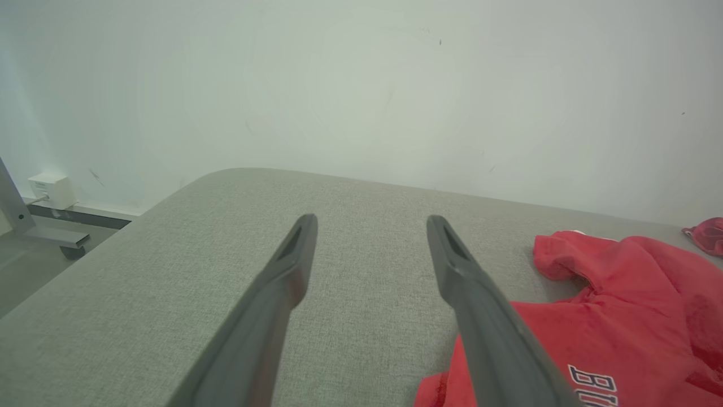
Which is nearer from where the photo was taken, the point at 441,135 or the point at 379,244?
the point at 379,244

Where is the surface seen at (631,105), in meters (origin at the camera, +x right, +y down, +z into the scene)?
(0.582, -0.235, 0.562)

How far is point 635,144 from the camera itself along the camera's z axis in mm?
598

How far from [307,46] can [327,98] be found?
4.22 inches

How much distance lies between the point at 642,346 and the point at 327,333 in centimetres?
23.2

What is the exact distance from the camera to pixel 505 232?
1.201 ft

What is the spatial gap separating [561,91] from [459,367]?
63.8 cm

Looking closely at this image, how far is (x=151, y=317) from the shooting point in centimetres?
21.8

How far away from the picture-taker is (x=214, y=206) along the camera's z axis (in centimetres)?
36.9

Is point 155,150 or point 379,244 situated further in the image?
point 155,150

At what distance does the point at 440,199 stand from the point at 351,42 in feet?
1.220

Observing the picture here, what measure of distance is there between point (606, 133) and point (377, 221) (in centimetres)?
61.0

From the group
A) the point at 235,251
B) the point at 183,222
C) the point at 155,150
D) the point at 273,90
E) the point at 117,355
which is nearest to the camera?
the point at 117,355

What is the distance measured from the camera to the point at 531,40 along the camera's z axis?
1.721 feet

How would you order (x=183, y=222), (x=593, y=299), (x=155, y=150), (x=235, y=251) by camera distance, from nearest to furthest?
(x=593, y=299), (x=235, y=251), (x=183, y=222), (x=155, y=150)

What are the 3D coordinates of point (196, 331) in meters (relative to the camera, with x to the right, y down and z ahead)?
(-0.130, 0.092, 0.210)

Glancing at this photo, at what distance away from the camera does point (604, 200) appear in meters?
0.665

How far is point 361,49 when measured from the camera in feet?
1.816

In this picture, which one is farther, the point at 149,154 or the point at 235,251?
the point at 149,154

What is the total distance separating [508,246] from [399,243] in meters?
0.139

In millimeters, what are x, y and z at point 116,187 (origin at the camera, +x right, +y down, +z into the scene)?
(-695, -75, 741)

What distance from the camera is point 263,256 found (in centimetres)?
28.3

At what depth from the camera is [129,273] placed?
257 millimetres
